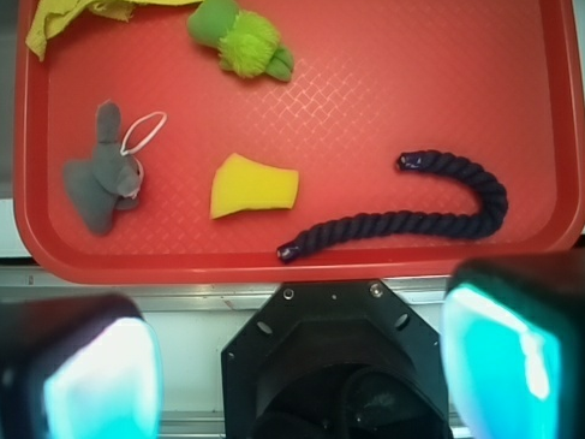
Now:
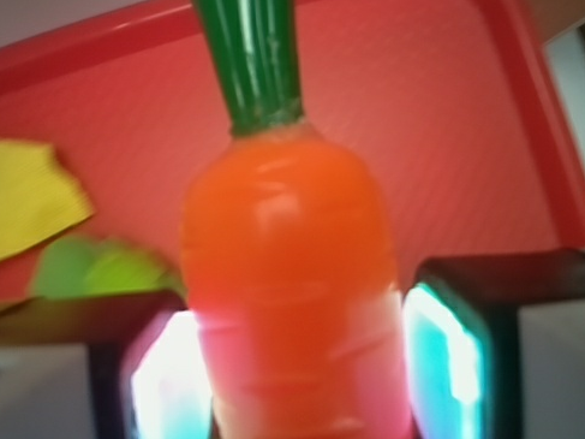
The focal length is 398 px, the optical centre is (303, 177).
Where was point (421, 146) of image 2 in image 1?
[468, 12]
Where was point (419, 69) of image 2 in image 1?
out of view
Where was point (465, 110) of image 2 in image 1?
out of view
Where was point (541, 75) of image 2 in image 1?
out of view
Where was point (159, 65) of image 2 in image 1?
out of view
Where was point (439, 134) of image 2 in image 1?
[482, 8]
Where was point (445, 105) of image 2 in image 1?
out of view
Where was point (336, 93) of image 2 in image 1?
out of view
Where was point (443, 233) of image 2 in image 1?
[470, 74]
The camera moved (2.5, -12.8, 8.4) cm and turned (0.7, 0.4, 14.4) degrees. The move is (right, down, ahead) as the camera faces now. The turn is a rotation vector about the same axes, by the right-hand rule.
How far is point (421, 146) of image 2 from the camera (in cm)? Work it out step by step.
Same point in image 1: (468, 12)
Lens distortion: small
Corrected for the turn = (468, 12) rotated by (-0.7, -0.4, -14.4) degrees = (419, -17)
Shift in y = -17 - 146 = -163 px
Pixels from centre = -17 - 177 = -194 px
Depth = (focal length · move down - pixels from centre · move ahead) / shift = (398 · (-12.8) - (-194) · 8.4) / (-163) = (-5094.4 - (-1629.6)) / (-163) = -3464.8 / (-163) = 21.3 cm
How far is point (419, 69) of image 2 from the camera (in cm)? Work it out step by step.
Same point in image 1: out of view, so can't triangulate
Estimated depth ≈ 20.9 cm
